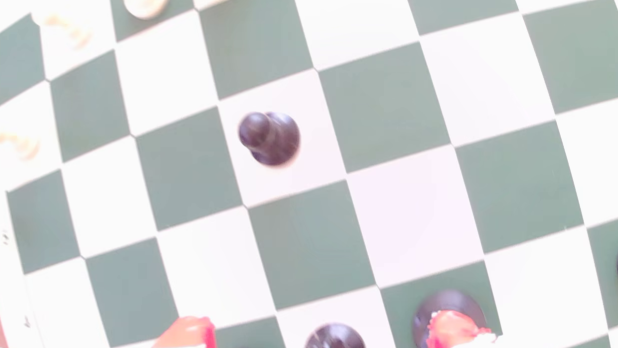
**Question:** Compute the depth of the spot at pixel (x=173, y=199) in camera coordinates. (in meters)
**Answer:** 0.218 meters

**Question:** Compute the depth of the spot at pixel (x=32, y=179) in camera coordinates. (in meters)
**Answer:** 0.231 meters

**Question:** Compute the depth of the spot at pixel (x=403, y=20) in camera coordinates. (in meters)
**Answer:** 0.204 meters

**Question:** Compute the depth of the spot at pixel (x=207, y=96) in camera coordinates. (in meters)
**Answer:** 0.216 meters

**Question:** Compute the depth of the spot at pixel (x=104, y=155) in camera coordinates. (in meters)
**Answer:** 0.224 meters

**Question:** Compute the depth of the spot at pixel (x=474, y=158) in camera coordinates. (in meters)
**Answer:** 0.198 meters

